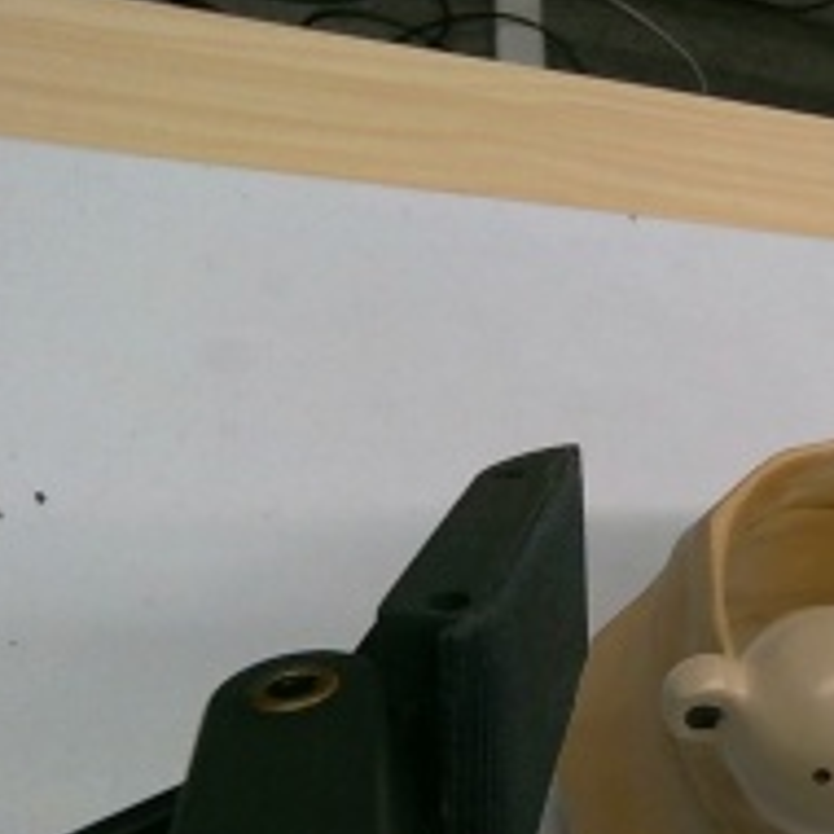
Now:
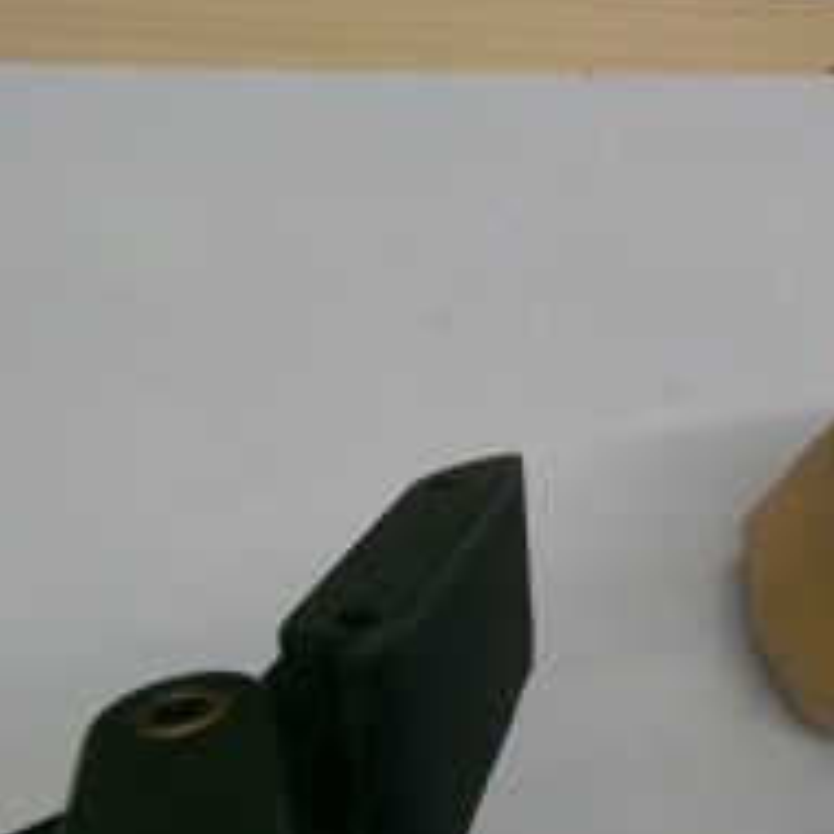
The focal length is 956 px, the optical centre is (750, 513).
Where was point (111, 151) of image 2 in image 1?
[812, 321]
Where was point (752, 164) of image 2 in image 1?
out of view
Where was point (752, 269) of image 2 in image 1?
out of view
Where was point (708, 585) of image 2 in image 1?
out of view
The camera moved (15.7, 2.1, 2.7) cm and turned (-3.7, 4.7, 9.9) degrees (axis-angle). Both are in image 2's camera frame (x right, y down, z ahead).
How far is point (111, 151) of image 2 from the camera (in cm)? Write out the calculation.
Match in image 1: (812, 321)
Lens distortion: small
With the camera's turn undone = (812, 321) rotated by (3.7, -4.7, -9.9) degrees = (694, 255)
Disparity in x = 694 - 111 = 583 px
Pixels from centre = 694 - 750 = -56 px
Depth = (focal length × move right - pixels from centre × move ahead) / disparity = (956 × 15.7 - (-56) × 2.7) / 583 = (15009.2 - (-151.2)) / 583 = 15160.4 / 583 = 26.0 cm
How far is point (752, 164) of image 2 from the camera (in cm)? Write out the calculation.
Match in image 1: out of view, so can't triangulate
Depth ≈ 33.7 cm
